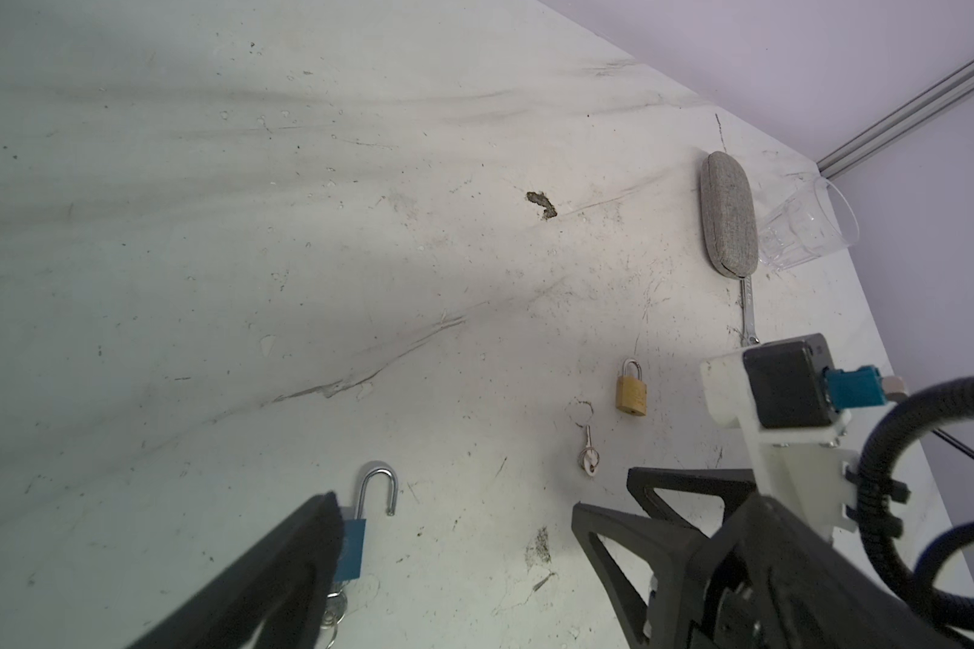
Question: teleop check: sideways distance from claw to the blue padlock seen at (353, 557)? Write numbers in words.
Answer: Left: nine centimetres.

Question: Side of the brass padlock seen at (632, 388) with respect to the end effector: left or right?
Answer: Right.

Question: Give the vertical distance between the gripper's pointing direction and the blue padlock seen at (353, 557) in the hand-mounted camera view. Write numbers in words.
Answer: Down: eleven centimetres.

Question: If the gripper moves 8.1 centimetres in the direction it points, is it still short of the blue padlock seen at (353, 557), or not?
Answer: No.

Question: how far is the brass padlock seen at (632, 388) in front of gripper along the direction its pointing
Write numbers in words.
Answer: Nineteen centimetres.

